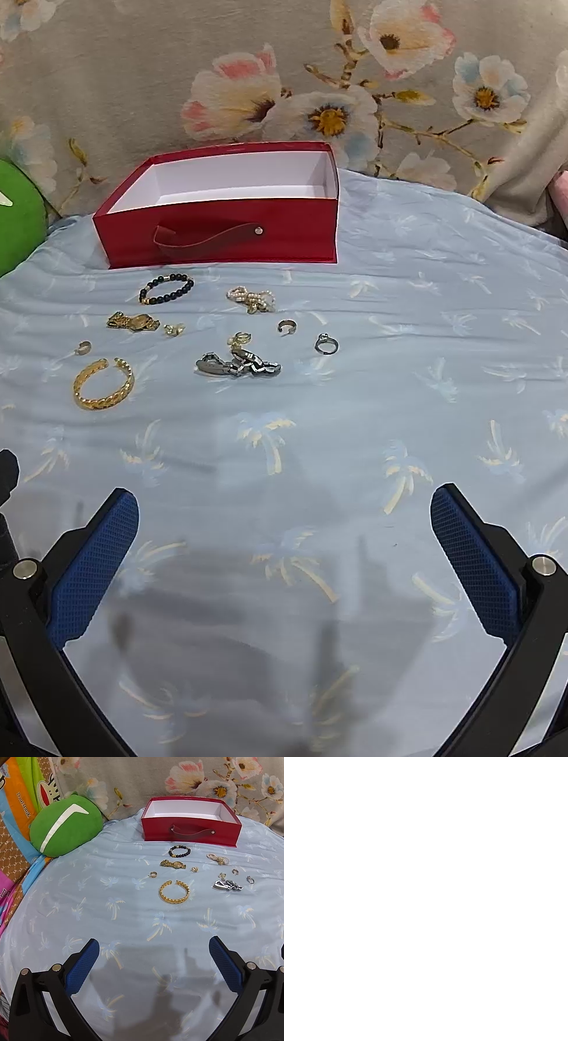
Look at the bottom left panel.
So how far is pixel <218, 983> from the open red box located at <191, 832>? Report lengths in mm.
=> 407mm
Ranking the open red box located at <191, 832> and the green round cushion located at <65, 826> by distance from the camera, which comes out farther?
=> The green round cushion
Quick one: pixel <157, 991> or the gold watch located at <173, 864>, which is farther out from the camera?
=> The gold watch located at <173, 864>
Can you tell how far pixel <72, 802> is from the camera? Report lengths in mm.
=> 453mm
